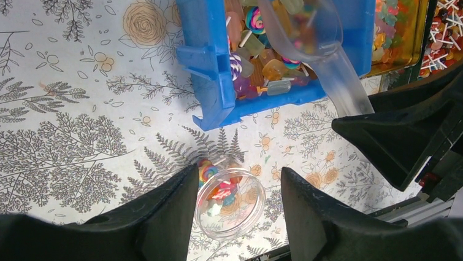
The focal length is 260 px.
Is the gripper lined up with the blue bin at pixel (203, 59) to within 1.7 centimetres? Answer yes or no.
No
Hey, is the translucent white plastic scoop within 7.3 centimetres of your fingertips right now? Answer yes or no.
No
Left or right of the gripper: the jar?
left
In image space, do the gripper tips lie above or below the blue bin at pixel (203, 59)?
Below
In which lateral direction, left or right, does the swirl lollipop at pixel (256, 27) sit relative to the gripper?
right
